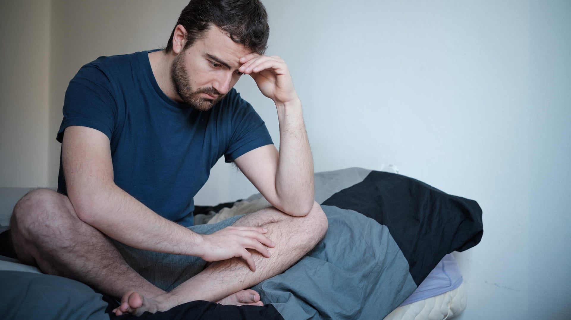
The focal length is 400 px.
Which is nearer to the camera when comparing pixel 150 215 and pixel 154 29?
pixel 150 215

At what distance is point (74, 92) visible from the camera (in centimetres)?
99

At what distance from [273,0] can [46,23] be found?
8.80 ft

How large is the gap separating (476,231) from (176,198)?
0.94 metres

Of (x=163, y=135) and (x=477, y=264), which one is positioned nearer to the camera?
(x=163, y=135)

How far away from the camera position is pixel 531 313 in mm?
1359

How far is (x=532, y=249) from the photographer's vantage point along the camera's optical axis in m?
1.36

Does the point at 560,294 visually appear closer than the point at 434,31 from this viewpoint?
Yes

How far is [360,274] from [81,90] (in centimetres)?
85

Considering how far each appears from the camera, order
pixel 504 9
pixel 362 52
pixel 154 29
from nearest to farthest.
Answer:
pixel 504 9, pixel 362 52, pixel 154 29

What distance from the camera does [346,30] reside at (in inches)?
74.7

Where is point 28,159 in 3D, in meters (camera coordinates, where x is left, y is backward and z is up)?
(2.30, -3.54, 0.00)

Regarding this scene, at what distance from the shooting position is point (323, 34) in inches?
78.9

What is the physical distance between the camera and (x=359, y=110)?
1.85m

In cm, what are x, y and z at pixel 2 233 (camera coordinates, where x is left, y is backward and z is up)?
(88, -123, -23)

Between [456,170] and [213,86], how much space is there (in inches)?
39.4

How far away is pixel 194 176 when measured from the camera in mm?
1245

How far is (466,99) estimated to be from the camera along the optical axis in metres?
1.51

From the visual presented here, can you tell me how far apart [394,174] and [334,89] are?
61 centimetres

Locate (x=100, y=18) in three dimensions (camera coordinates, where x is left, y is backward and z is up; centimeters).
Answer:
(157, -337, 121)

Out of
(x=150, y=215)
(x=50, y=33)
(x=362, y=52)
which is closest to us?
(x=150, y=215)

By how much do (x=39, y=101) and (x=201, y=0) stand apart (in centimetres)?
319

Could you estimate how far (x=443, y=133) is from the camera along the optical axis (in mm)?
1577
